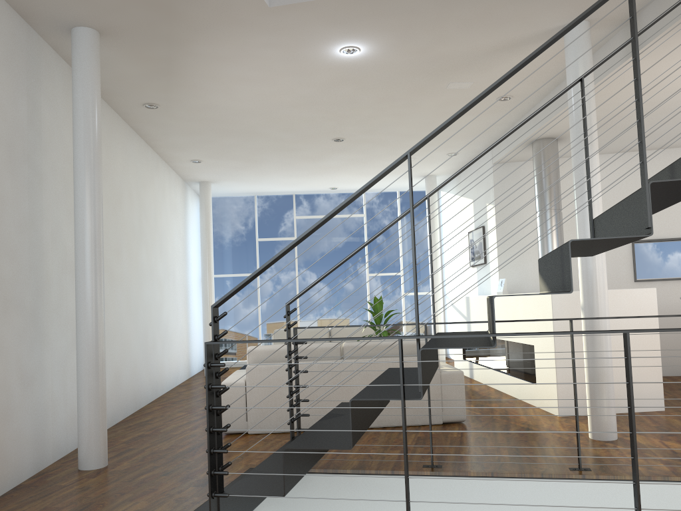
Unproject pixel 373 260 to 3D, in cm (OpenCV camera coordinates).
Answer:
(47, -15, 846)

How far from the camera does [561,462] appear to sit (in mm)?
2895

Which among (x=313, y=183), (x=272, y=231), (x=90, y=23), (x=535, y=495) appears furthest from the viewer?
(x=272, y=231)

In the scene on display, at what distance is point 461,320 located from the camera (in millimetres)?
6373

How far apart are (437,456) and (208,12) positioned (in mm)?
2654

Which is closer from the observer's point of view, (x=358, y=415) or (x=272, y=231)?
(x=358, y=415)

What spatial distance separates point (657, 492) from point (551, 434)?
2.89ft

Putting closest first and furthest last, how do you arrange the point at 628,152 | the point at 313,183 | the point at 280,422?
the point at 280,422 → the point at 628,152 → the point at 313,183

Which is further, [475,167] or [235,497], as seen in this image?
[475,167]

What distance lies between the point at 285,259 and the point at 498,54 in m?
5.04

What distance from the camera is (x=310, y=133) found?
5449mm

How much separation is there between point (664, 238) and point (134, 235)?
4.95m

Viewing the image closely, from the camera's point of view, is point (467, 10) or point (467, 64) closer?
point (467, 10)

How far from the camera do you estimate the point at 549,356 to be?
4.11 m

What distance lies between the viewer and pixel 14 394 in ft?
9.49

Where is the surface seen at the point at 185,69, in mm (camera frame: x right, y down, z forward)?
(-1023, -1326, 3884)

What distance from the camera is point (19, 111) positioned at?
306cm

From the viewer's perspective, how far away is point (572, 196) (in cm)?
592

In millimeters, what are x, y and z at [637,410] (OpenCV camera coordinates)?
(2030, 956, 4030)

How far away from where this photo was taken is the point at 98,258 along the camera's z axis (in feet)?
10.5

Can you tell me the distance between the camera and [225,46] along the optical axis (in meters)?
3.56

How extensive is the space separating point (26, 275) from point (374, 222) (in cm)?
587

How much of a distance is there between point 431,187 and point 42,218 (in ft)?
16.8
